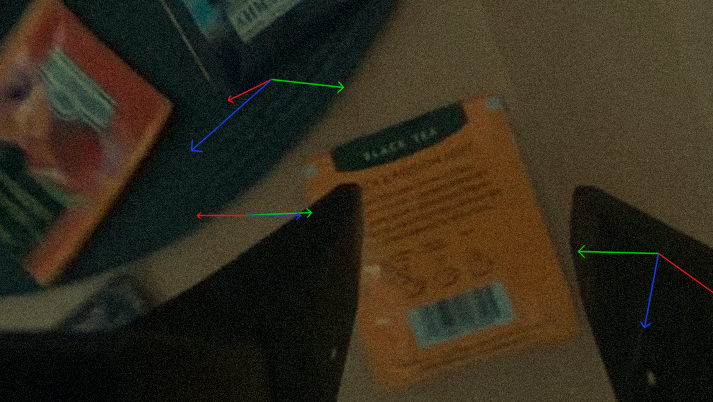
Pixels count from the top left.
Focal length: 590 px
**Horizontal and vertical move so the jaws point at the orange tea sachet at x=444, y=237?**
0.2 cm to the left, then 3.5 cm down

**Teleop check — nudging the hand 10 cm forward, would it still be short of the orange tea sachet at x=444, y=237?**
no

